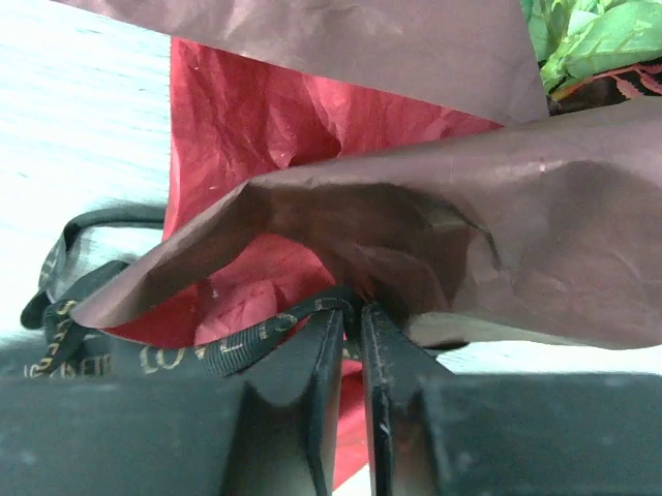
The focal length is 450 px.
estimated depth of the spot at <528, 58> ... 0.11 meters
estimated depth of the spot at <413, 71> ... 0.11 meters
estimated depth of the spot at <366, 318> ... 0.12 meters
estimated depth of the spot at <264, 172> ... 0.17 meters
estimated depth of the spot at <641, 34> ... 0.13 meters
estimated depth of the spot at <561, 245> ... 0.10 meters
